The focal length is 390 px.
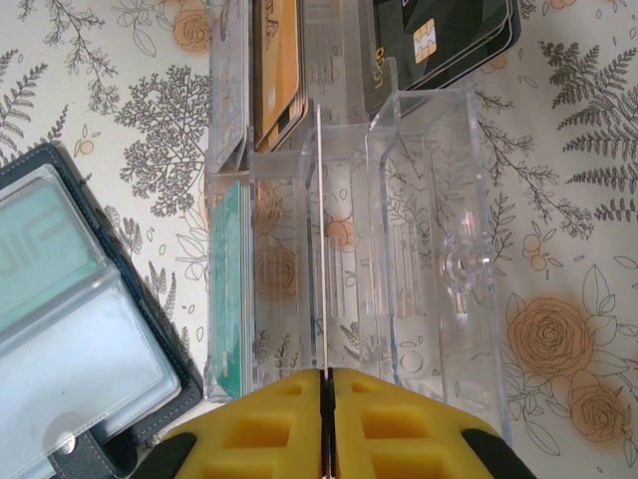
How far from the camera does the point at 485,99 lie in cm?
21.5

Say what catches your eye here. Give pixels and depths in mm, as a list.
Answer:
- card holder [70, 329]: 184 mm
- black card [439, 40]: 113 mm

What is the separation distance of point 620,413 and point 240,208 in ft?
0.679

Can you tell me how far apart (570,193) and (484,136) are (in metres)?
0.055

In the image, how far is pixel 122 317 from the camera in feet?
0.612

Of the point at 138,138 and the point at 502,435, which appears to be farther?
the point at 138,138

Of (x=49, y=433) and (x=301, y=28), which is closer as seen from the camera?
(x=301, y=28)

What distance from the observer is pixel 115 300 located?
0.188 meters

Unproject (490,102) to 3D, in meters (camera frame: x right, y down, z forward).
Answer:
(0.094, -0.076, 0.215)

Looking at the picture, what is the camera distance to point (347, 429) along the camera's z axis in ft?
0.210

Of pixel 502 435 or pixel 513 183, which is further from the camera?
pixel 513 183

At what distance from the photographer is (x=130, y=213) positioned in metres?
0.204

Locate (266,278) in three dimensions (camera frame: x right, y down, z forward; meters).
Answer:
(-0.028, 0.020, 0.199)

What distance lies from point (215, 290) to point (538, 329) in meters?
0.162

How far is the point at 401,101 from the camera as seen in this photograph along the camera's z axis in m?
0.120

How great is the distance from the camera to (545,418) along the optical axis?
0.189m

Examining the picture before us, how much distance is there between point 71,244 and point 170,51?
0.119 meters

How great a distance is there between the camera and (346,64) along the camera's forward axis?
217mm
